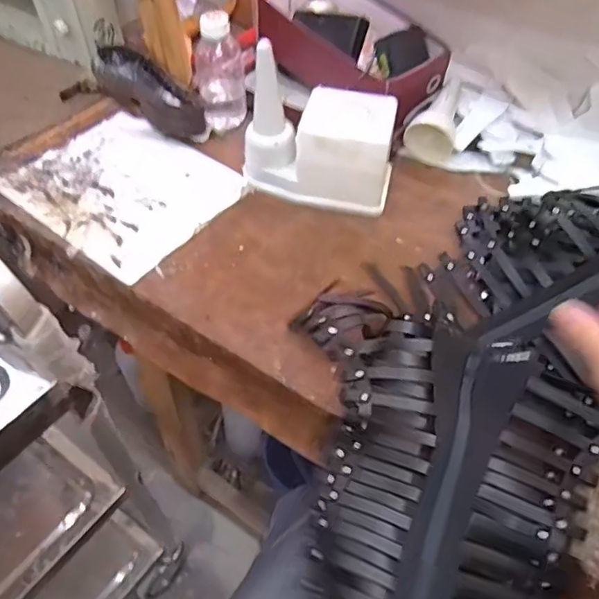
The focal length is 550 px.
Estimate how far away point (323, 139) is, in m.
0.667
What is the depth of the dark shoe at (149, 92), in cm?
88.2
